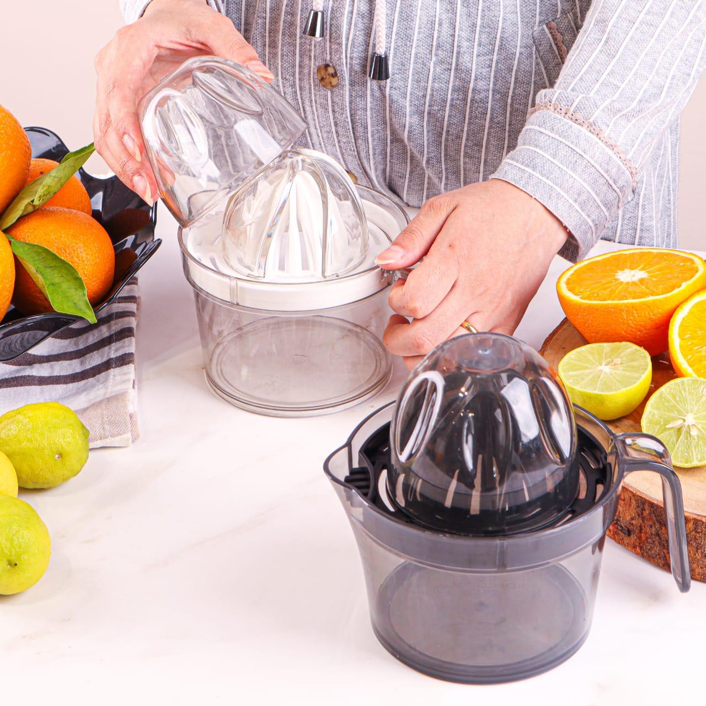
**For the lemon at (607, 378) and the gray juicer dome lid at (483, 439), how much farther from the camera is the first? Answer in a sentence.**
The camera's distance to the lemon at (607, 378) is greater than its distance to the gray juicer dome lid at (483, 439) by 16.1 cm.

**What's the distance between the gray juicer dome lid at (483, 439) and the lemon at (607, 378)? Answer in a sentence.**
Going straight from the gray juicer dome lid at (483, 439) to the lemon at (607, 378) covers 18.6 cm.

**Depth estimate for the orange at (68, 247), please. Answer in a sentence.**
From the viewpoint of this photo, the orange at (68, 247) is 82.4 cm away.

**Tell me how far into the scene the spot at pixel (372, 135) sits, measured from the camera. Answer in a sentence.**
The camera sees the spot at pixel (372, 135) at a depth of 103.1 cm.

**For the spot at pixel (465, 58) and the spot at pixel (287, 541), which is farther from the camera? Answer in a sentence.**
Between the spot at pixel (465, 58) and the spot at pixel (287, 541), the one lying at greater depth is the spot at pixel (465, 58).

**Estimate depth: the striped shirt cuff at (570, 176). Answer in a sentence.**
The striped shirt cuff at (570, 176) sits 85.2 cm from the camera.

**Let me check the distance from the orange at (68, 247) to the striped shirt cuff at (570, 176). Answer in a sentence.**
The Euclidean distance from the orange at (68, 247) to the striped shirt cuff at (570, 176) measures 32.1 cm.

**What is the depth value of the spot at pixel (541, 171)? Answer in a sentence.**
By my estimate, the spot at pixel (541, 171) is 84.9 cm from the camera.

